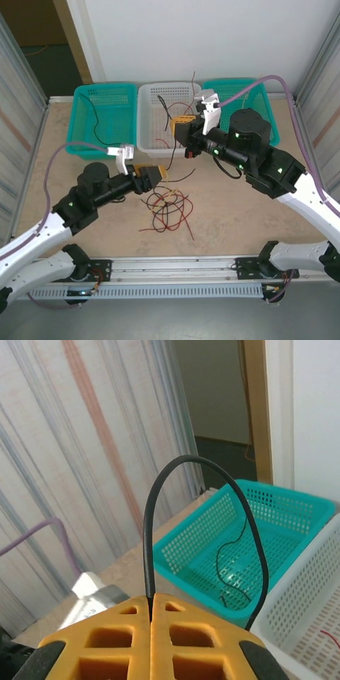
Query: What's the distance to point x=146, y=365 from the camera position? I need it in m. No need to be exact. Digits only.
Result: 0.74
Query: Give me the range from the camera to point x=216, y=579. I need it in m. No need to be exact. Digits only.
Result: 0.64
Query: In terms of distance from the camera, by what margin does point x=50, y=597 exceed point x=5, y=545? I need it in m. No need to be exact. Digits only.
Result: 0.12
